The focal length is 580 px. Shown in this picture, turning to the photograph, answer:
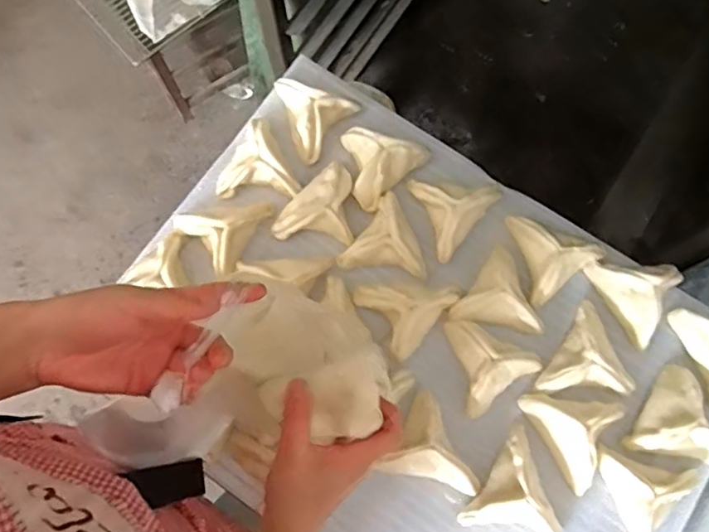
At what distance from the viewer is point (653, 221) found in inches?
38.14

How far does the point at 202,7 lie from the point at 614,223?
35.79 inches

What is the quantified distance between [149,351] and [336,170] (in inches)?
15.31

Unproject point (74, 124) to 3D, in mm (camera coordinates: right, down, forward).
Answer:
(-722, -364, 1491)

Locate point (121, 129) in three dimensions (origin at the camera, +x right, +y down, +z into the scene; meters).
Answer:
(-0.593, -0.347, 1.474)

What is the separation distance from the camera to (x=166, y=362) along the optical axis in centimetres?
39.4

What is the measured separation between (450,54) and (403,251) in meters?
1.128

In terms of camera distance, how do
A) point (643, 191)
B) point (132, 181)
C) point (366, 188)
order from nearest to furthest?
point (366, 188) < point (643, 191) < point (132, 181)

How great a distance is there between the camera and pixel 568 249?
2.223 ft

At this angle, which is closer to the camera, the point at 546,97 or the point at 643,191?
the point at 643,191

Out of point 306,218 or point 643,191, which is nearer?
point 306,218

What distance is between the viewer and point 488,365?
2.122ft

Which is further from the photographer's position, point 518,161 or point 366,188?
point 518,161

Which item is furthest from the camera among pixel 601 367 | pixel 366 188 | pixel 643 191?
pixel 643 191

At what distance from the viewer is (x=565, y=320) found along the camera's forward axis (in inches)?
28.19

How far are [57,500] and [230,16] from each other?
1.341 metres

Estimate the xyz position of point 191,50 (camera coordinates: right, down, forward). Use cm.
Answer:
(-38.9, -51.5, 139.1)

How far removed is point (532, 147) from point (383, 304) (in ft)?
3.228

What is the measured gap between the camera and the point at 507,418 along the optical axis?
67.4cm

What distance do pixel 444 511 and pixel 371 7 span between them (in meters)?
1.063

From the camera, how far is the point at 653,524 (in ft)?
2.031

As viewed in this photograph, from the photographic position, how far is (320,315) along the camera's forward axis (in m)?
0.549

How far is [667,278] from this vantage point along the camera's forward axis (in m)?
0.675
